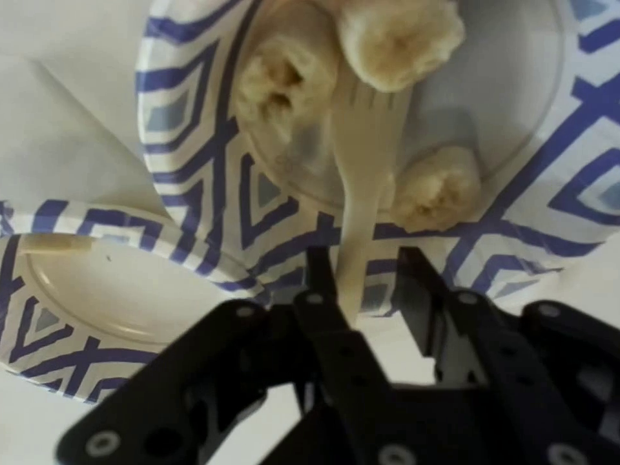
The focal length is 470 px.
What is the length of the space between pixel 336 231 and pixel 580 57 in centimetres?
9.5

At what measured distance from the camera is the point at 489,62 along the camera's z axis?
0.153 m

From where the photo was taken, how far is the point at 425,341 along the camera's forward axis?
0.472 feet

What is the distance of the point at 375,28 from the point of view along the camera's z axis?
0.125m

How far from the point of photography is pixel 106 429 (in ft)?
0.262

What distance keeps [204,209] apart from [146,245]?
0.022m

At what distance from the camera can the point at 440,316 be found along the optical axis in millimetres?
133

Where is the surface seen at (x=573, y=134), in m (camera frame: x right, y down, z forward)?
(0.082, -0.031, 0.156)

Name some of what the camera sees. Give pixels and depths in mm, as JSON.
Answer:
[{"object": "patterned plate", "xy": [511, 84], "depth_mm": 158}, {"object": "fork", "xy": [365, 175], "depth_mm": 159}]

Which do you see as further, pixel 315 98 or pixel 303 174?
pixel 303 174

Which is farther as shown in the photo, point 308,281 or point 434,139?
point 434,139

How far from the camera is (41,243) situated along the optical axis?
0.590 feet

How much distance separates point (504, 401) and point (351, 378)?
1.04 inches

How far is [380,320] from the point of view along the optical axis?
24.7 centimetres

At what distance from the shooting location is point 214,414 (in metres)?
0.104

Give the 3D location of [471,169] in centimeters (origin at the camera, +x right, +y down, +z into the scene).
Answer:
(5.5, -2.1, 16.6)

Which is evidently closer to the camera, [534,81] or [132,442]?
[132,442]

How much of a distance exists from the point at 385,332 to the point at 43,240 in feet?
0.560
